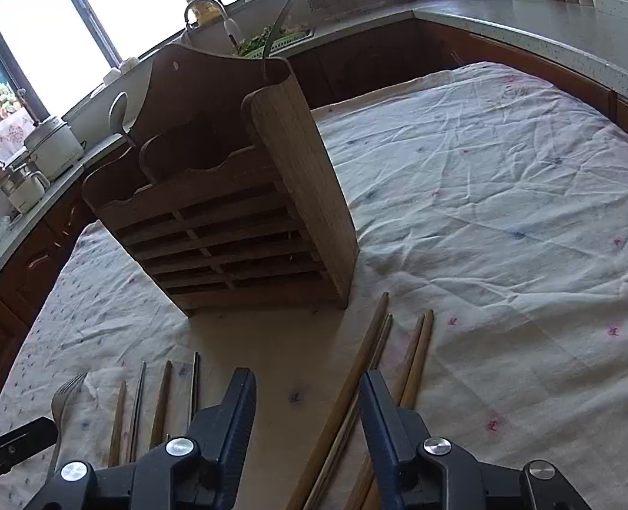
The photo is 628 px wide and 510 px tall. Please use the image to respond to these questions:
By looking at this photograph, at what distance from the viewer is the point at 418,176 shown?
303 millimetres

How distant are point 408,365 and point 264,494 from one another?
0.330 ft

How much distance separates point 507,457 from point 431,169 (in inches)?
9.55

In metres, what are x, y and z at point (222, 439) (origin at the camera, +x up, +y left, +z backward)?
(-0.045, 0.022, -0.078)

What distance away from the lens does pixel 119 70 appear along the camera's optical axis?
5.299 feet

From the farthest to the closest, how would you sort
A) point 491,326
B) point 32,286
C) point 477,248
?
point 32,286 > point 477,248 > point 491,326

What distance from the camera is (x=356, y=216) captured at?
0.960 feet

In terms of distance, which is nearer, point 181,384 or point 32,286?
point 181,384

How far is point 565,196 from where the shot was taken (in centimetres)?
21.7

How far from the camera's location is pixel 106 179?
223mm

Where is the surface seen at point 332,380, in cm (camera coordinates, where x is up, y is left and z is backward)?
(-6.9, -1.1, -19.2)

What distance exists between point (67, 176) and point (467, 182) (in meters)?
1.589

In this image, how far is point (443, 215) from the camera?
25.5cm

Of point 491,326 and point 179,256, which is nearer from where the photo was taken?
point 491,326

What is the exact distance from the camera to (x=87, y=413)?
0.241m

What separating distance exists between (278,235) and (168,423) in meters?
0.144

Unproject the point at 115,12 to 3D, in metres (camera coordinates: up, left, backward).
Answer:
(1.424, 1.111, -1.499)

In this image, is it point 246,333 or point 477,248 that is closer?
point 477,248

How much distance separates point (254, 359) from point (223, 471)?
156 millimetres

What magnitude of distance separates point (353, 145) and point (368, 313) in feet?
0.790

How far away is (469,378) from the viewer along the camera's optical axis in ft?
0.524

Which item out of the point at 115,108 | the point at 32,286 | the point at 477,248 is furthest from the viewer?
the point at 32,286

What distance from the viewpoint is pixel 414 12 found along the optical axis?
93.6cm
